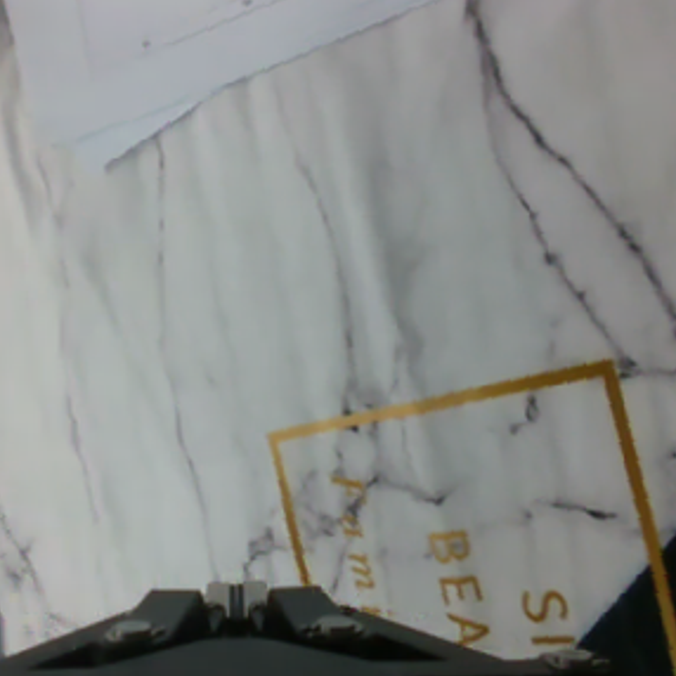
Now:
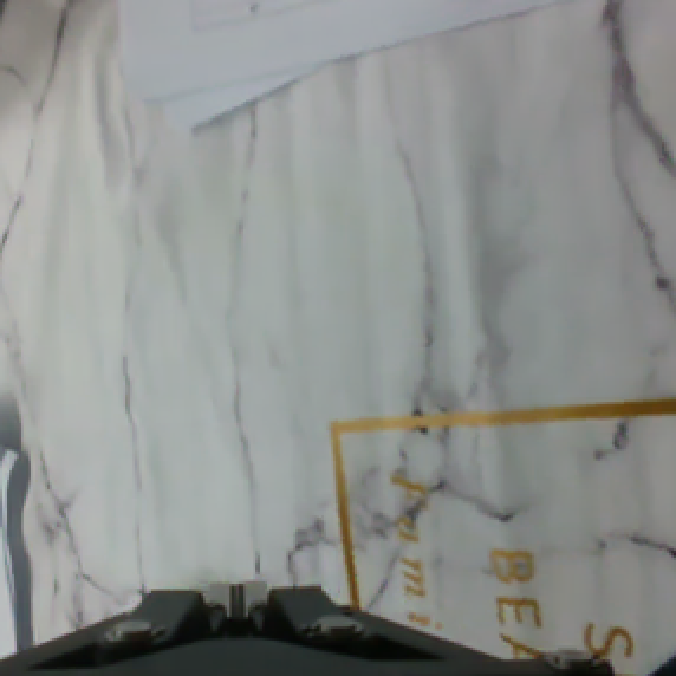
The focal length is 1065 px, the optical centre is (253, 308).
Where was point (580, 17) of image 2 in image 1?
[446, 16]
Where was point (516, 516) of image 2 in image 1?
[447, 498]
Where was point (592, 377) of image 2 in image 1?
[500, 355]
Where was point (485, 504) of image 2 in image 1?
[419, 491]
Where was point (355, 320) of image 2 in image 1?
[278, 331]
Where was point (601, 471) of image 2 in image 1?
[518, 444]
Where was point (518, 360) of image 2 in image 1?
[432, 349]
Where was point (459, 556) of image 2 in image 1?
[401, 545]
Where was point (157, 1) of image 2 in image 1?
[54, 47]
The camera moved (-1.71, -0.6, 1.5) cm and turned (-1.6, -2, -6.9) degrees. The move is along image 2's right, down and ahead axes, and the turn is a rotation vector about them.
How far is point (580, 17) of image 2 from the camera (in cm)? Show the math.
In image 1: (446, 16)
Lens distortion: small
With the camera's turn undone = (446, 16) rotated by (1.6, 2, 6.9) degrees = (522, 10)
Disparity in x = 522 - 580 = -58 px
Pixels from centre = 522 - 253 = 269 px
Depth = (focal length * move right - pixels from centre * move ahead) / disparity = (1065 * (-1.71) - 269 * 1.5) / (-58) = (-1821.15 - 403.5) / (-58) = -2224.65 / (-58) = 38.4 cm
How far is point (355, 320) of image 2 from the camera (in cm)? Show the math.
In image 1: (278, 331)
Lens distortion: small
With the camera's turn undone = (278, 331) rotated by (1.6, 2, 6.9) degrees = (314, 306)
Disparity in x = 314 - 355 = -41 px
Pixels from centre = 314 - 253 = 61 px
Depth = (focal length * move right - pixels from centre * move ahead) / disparity = (1065 * (-1.71) - 61 * 1.5) / (-41) = (-1821.15 - 91.5) / (-41) = -1912.65 / (-41) = 46.7 cm
